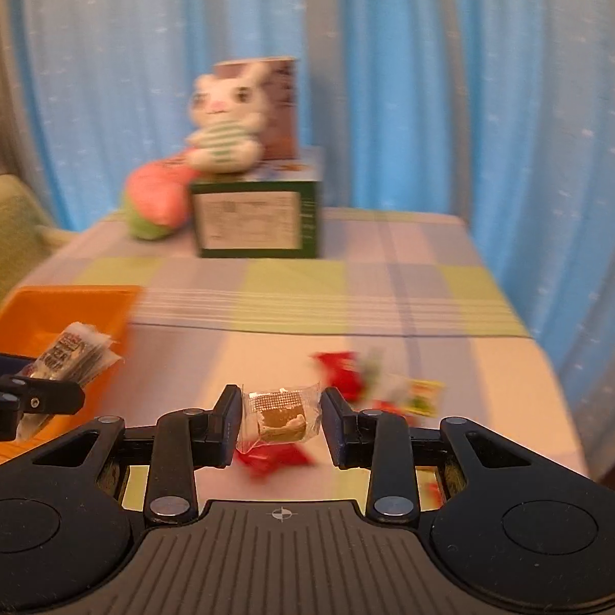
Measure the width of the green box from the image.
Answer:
approx. 140 millimetres
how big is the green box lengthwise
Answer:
approx. 198 millimetres
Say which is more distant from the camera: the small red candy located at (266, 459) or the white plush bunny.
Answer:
the white plush bunny
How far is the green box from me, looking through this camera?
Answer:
approx. 566 millimetres
